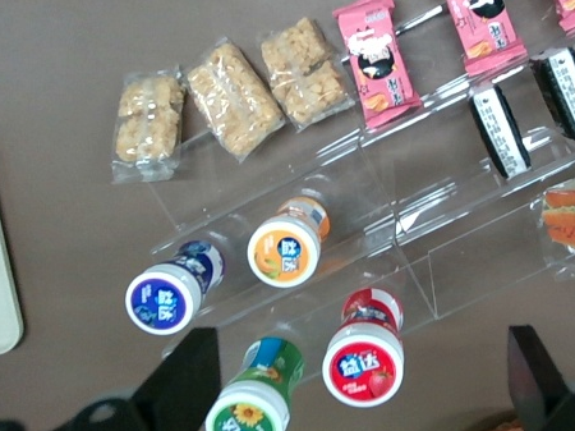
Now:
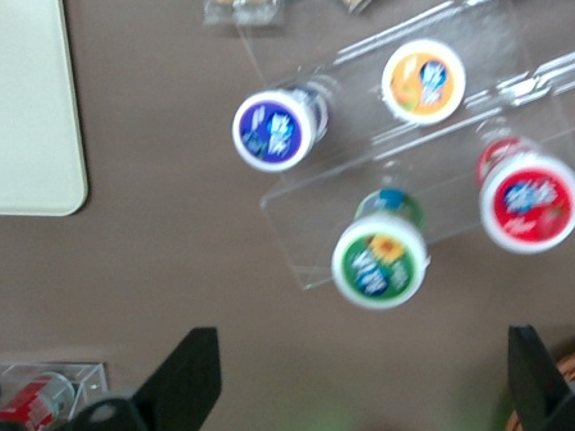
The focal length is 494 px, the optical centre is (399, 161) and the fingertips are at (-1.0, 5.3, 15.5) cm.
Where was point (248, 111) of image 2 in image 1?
[137, 288]
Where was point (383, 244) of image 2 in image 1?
[244, 411]
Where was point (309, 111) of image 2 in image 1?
[192, 281]
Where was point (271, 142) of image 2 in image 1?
[159, 312]
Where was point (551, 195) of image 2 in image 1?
[375, 362]
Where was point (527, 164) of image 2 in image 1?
[352, 340]
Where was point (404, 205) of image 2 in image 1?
[278, 356]
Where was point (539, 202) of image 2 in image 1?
[367, 368]
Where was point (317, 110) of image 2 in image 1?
[206, 270]
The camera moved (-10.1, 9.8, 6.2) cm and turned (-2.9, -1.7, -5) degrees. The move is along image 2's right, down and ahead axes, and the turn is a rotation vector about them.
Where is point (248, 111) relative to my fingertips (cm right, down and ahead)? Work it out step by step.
Same point in image 1: (137, 288)
Lens distortion: small
Without the rotation = (137, 288) rotated by (2.9, 1.7, 5) degrees = (149, 238)
Shift in y = 238 - 111 = 127 px
Pixels from centre = 238 - 161 = 77 px
Depth = (focal length × move down - pixels from centre × move ahead) / shift = (494 × 9.8 - 77 × 6.2) / 127 = (4841.2 - 477.4) / 127 = 4363.8 / 127 = 34.4 cm
Right of the camera = (x - centre x) × depth / focal length = (248 - 399) × 34.4 / 494 = -10.5 cm
Down from the camera = (y - centre y) × depth / focal length = (111 - 161) × 34.4 / 494 = -3.5 cm
From the fingertips = (right, down, depth) - fingertips = (-10.5, -3.5, 34.4) - (-1.0, 5.3, 15.5) = (-9.5, -8.8, 18.9) cm
Would closing now pinch that exact spot? no
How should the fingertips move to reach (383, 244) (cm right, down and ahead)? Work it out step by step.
Same point in image 1: (244, 411)
Lens distortion: small
Without the rotation = (244, 411) rotated by (2.9, 1.7, 5) degrees = (244, 365)
Shift in x = 244 - 383 = -139 px
Pixels from centre = 244 - 399 = -155 px
Depth = (focal length × move right - pixels from centre × move ahead) / shift = (494 × (-10.1) - (-155) × 6.2) / (-139) = (-4989.4 - (-961)) / (-139) = -4028.4 / (-139) = 29.0 cm
Right of the camera = (x - centre x) × depth / focal length = (383 - 399) × 29.0 / 494 = -0.9 cm
Down from the camera = (y - centre y) × depth / focal length = (244 - 161) × 29.0 / 494 = 4.9 cm
From the fingertips = (right, down, depth) - fingertips = (-0.9, 4.9, 29.0) - (-1.0, 5.3, 15.5) = (0.1, -0.4, 13.5) cm
Would closing now pinch that exact spot? no
